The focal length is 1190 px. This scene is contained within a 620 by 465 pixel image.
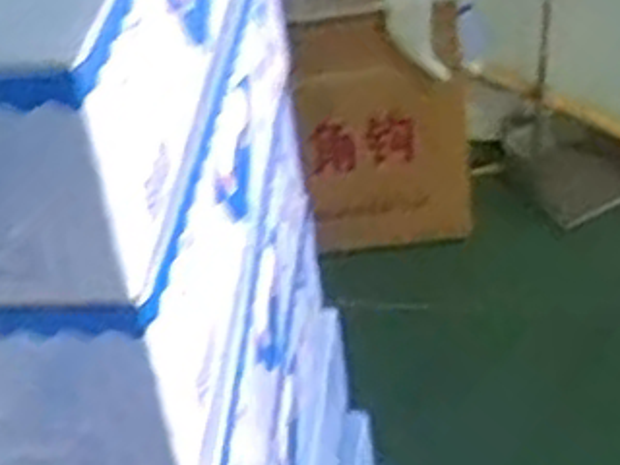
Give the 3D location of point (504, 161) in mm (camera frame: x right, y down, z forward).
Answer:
(419, -154, 2558)

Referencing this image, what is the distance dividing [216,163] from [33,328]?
0.167 meters

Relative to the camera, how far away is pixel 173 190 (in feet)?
1.871

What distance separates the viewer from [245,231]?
0.730 m

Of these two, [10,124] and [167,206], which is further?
[167,206]

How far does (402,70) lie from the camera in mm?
2331

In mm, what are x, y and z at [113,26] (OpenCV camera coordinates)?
(-83, -87, 497)

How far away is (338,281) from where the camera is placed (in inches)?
103.55

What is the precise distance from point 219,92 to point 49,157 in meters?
0.210

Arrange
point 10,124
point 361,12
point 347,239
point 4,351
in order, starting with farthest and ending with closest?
point 347,239 > point 361,12 > point 4,351 > point 10,124

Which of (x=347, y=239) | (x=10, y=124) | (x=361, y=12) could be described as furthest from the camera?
(x=347, y=239)

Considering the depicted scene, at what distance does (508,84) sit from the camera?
9.459 ft

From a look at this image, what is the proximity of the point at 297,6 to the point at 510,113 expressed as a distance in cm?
70.7

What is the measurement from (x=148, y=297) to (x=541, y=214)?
7.001 ft

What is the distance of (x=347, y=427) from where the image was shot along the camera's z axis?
1076 millimetres

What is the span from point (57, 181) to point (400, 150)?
201.0 cm

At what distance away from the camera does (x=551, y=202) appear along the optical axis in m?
2.560

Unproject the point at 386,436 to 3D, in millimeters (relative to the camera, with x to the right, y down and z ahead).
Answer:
(167, 442, 2636)

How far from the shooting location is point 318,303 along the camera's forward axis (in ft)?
3.396

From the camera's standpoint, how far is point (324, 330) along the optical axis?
1.041 m

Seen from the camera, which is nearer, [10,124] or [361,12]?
[10,124]

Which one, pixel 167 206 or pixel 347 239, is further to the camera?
pixel 347 239

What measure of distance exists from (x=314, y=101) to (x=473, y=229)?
1.536 feet
